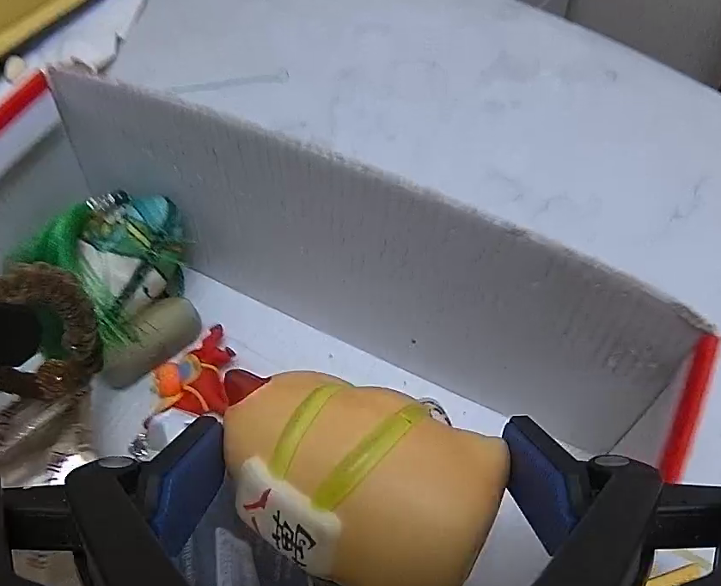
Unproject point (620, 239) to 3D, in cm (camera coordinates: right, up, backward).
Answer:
(13.9, 2.8, -32.5)

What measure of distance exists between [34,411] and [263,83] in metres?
0.263

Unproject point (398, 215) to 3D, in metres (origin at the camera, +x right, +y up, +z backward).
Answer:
(0.012, 0.025, -0.209)

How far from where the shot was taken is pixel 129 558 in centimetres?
6.7

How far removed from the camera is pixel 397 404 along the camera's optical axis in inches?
5.17

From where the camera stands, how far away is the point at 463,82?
39.5 centimetres

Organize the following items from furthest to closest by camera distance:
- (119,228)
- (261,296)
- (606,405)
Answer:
1. (261,296)
2. (119,228)
3. (606,405)

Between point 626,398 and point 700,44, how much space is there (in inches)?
39.47

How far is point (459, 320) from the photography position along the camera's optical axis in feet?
0.768

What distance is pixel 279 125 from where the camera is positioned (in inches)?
14.75

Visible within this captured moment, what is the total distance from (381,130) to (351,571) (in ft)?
0.968

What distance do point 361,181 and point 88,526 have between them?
0.153 m

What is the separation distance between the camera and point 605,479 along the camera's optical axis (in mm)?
95

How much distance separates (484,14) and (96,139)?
307 millimetres

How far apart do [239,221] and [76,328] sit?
0.293 ft

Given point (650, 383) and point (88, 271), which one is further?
point (88, 271)

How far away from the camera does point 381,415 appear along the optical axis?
12.8cm

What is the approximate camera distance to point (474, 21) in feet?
1.429

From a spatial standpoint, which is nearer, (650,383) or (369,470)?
(369,470)

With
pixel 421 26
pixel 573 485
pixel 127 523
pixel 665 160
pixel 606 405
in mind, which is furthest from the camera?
pixel 421 26

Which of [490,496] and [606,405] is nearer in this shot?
[490,496]

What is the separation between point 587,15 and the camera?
1050 mm

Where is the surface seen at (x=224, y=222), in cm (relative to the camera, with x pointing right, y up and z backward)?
(-5.7, 3.0, -26.5)
